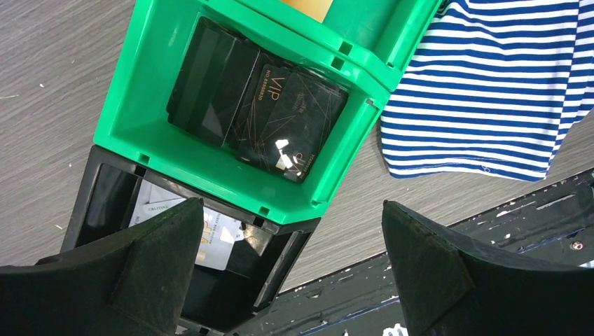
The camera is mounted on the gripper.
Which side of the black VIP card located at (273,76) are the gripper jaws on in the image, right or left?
Right
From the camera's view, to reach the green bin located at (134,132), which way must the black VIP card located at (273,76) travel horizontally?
Left
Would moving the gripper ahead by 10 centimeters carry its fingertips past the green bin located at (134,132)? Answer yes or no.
Yes
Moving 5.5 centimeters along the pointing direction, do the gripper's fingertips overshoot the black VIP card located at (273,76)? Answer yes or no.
No
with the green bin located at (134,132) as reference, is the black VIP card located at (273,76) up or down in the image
Up
